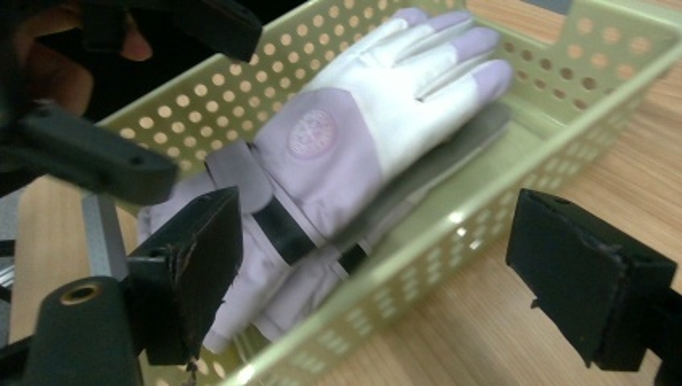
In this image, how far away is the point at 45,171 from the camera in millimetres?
105

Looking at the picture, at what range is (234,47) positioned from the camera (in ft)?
0.611

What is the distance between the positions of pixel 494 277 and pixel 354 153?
0.346 ft

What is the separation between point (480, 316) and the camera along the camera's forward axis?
0.615 feet

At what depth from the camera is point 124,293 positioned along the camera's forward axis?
0.207ft

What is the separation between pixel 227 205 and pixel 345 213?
10.1 cm

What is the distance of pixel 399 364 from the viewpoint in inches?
7.24

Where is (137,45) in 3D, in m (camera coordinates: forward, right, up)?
(0.170, -0.099, 0.072)

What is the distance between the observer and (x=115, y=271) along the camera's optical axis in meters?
0.162

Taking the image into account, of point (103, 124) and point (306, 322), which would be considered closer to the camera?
point (306, 322)

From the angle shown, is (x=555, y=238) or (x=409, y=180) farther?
(x=409, y=180)

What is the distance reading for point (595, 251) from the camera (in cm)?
6.7

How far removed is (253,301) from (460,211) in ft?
0.349

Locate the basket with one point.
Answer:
(484, 217)

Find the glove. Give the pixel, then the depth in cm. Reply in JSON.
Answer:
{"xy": [354, 135], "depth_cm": 19.3}

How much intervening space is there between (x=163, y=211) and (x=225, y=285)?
0.395 ft

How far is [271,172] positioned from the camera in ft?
0.637

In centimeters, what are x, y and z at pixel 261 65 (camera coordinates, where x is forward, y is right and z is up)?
(27.1, -6.1, 9.9)

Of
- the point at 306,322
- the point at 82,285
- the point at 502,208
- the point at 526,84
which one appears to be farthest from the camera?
the point at 526,84
